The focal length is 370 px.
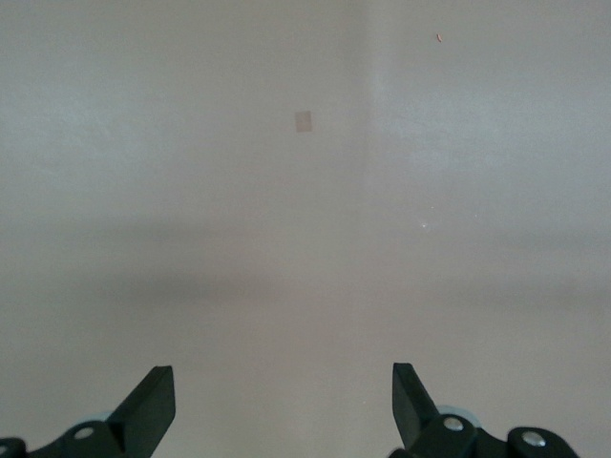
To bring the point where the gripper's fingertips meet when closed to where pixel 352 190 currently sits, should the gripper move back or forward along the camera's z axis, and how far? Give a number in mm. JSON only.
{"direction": "forward", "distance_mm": 404}

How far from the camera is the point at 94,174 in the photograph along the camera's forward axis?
0.553 meters

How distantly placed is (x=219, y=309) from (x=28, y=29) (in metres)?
0.487

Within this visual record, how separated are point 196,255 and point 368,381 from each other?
0.353m

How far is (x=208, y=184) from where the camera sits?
1.846 ft

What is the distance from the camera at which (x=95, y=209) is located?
563 mm

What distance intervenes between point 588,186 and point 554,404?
375mm

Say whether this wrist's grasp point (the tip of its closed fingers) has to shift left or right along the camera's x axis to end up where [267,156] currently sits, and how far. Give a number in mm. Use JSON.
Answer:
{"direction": "left", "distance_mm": 51}

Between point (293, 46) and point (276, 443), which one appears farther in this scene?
point (276, 443)

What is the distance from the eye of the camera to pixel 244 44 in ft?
1.729

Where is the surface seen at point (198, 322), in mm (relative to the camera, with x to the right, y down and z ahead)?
(-179, 144, 599)

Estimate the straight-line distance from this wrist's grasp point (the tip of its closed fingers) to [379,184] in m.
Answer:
0.442

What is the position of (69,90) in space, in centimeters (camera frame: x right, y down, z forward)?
(-34.8, -20.8, 53.2)

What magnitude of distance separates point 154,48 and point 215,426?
60.8cm

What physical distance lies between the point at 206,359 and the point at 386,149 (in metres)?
0.443

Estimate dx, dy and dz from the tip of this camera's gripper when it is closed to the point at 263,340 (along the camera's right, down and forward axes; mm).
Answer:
(-63, 113, 442)

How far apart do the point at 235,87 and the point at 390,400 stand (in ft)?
1.848

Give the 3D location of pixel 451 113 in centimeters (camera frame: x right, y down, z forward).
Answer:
(21.4, -18.0, 55.2)

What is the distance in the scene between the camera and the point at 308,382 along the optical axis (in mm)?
620

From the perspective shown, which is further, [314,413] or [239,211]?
[314,413]

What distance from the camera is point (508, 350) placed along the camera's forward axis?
61.7 cm

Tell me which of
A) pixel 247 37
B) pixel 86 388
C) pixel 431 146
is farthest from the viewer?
pixel 86 388

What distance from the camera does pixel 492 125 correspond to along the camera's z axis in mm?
556

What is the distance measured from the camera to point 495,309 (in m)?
0.605

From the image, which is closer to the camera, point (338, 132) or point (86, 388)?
point (338, 132)

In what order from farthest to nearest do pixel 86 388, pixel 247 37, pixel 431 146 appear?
1. pixel 86 388
2. pixel 431 146
3. pixel 247 37

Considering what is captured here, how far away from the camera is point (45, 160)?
0.548 meters
